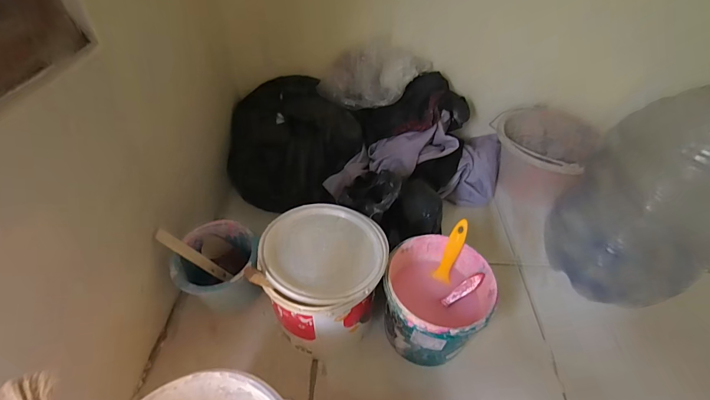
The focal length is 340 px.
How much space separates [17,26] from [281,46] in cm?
46.7

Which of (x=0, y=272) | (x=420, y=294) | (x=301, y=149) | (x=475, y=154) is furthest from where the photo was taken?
(x=475, y=154)

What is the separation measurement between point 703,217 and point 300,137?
70.4 centimetres

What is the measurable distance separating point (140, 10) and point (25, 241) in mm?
350

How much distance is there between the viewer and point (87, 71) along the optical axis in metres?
0.410

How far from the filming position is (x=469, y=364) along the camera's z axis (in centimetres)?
56.2

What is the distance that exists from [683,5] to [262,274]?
0.970m

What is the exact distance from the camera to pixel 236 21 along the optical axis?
67.3 centimetres

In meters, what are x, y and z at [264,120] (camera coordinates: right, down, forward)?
(-0.199, -0.175, 0.751)

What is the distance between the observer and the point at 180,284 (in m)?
0.533

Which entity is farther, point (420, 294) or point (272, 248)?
point (420, 294)

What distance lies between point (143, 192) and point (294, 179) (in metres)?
0.286

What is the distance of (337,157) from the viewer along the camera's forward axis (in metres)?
0.747

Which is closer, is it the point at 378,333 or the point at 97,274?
the point at 97,274

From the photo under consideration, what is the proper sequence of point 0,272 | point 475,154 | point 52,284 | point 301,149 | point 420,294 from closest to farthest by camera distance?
point 0,272 < point 52,284 < point 420,294 < point 301,149 < point 475,154

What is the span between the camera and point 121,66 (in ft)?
1.506

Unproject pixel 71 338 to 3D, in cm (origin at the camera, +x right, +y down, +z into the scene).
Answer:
(-33.2, 16.2, 39.9)

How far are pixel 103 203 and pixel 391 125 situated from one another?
1.802ft

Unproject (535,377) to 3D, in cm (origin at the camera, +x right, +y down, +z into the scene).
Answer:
(29.1, 28.7, 55.2)

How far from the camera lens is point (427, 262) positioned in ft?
1.890

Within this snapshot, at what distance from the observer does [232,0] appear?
0.649 metres

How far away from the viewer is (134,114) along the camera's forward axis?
488 millimetres

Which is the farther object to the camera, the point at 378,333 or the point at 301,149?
the point at 301,149
